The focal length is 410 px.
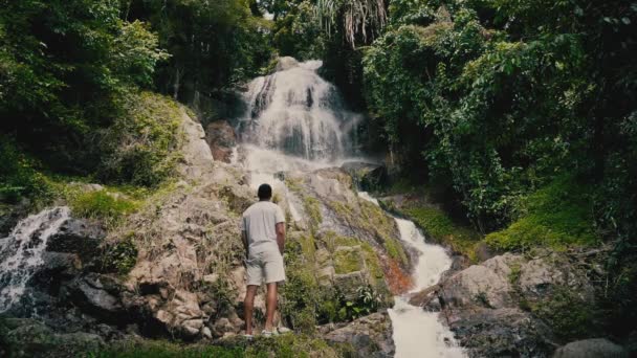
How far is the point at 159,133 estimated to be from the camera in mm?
10812

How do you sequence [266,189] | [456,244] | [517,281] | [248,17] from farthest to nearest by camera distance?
1. [248,17]
2. [456,244]
3. [517,281]
4. [266,189]

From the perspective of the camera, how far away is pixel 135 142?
10.2m

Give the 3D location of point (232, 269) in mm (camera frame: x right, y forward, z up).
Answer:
(-1477, 7062, -1548)

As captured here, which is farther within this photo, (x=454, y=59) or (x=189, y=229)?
(x=454, y=59)

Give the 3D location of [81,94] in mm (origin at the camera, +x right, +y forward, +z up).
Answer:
(-5929, 10328, 2107)

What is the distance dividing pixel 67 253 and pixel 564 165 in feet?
35.7

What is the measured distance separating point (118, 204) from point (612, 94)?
24.4 ft

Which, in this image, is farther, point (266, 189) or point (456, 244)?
point (456, 244)

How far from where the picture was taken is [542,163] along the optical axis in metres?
11.2

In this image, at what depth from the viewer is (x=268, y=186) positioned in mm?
5441

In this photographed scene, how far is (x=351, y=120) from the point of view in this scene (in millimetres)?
19969

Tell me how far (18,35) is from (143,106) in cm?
349

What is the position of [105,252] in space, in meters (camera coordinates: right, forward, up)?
(-3.36, 6.52, -1.16)

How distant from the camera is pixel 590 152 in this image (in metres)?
4.81

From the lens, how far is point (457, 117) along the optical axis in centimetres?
1092

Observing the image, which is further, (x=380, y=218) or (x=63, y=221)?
(x=380, y=218)

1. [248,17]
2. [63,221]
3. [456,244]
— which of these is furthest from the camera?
[248,17]

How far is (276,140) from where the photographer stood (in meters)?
18.4

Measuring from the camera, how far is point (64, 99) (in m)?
10.1

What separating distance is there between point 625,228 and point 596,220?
454cm

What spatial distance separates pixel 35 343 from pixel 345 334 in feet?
15.4

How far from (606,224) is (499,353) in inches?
138
